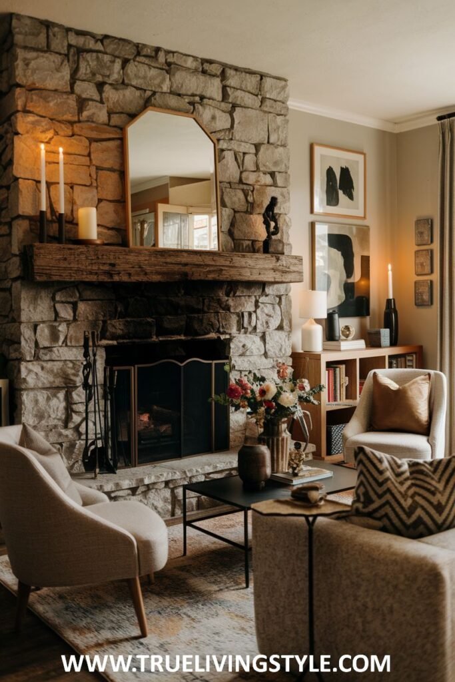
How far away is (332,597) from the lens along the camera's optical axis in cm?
209

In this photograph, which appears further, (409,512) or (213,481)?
(213,481)

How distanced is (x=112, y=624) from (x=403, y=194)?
4.70 metres

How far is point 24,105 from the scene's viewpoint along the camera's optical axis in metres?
3.72

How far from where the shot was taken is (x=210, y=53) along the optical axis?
4359 mm

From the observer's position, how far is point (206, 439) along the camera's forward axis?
452 centimetres

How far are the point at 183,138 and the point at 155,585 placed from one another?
2.76m

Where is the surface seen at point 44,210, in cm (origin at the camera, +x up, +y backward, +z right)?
(72, -368, -100)

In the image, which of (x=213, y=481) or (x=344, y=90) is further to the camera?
(x=344, y=90)

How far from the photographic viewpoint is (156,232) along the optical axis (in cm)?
421

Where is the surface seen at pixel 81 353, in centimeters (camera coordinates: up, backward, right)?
(-7, -395, -86)

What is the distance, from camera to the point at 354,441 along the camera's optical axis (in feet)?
14.2

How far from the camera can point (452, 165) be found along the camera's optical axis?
5.56 metres

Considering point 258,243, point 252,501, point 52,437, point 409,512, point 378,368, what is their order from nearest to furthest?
point 409,512, point 252,501, point 52,437, point 258,243, point 378,368

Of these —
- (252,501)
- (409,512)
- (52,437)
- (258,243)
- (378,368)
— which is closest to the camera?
(409,512)

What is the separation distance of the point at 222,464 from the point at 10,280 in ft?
5.60

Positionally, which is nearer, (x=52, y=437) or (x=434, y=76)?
(x=52, y=437)

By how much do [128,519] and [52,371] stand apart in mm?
1326

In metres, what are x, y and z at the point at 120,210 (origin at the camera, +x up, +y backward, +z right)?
(0.81, -4.13, -0.66)

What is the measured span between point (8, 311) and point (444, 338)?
3.55 m

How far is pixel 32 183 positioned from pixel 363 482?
2601mm

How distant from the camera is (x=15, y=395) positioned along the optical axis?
3.81 metres

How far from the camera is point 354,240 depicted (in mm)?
5828
